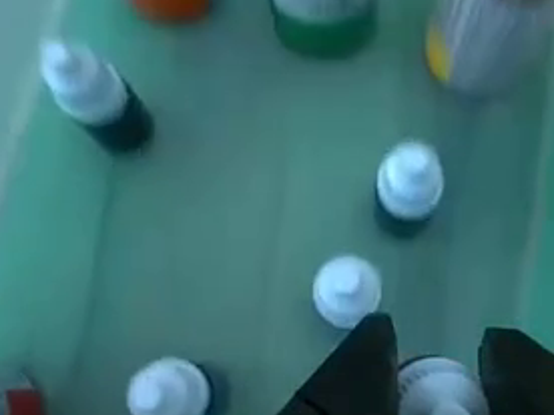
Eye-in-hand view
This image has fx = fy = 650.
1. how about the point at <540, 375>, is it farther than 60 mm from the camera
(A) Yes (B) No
A
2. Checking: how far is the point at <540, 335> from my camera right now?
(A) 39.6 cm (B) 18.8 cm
B
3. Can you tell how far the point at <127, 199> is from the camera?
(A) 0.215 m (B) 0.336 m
A
